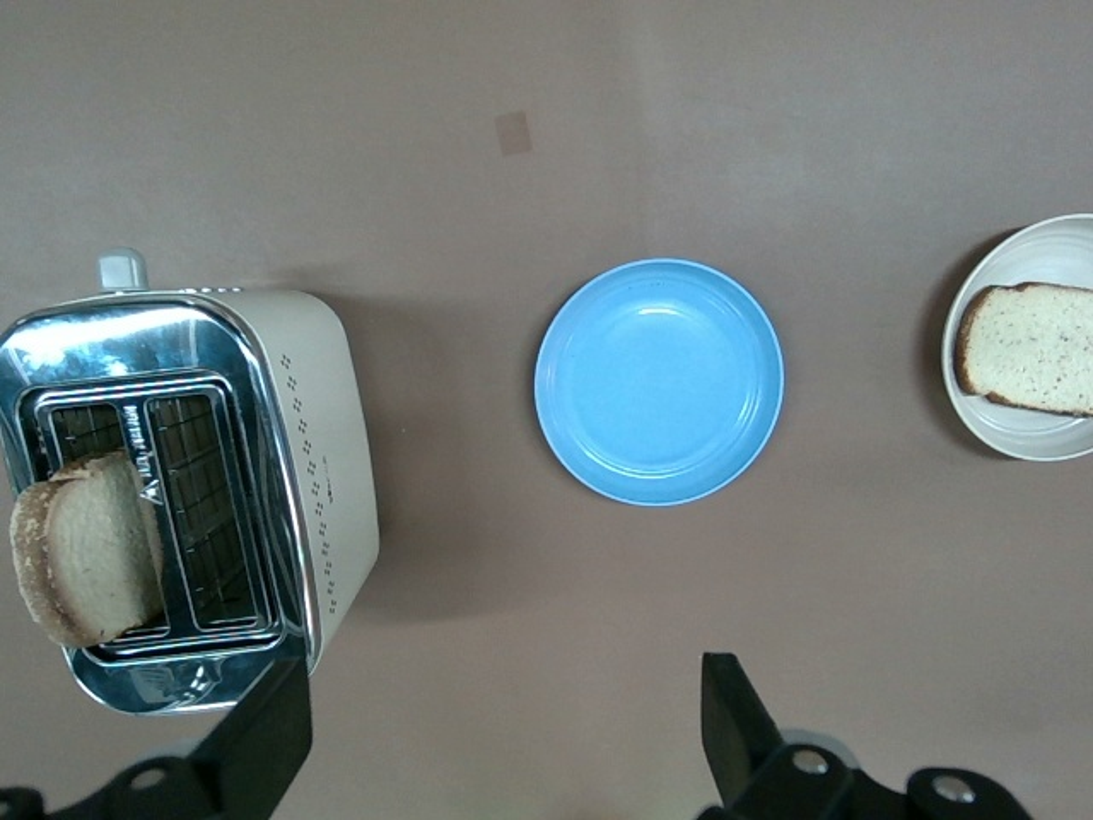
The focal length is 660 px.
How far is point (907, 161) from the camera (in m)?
0.52
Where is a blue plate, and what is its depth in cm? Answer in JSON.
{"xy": [658, 371], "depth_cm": 54.0}
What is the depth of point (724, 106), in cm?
50.9
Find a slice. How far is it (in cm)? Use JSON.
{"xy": [86, 537], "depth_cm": 35.0}
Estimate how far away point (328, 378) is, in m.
0.46
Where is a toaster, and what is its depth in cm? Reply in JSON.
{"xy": [222, 385], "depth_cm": 35.7}
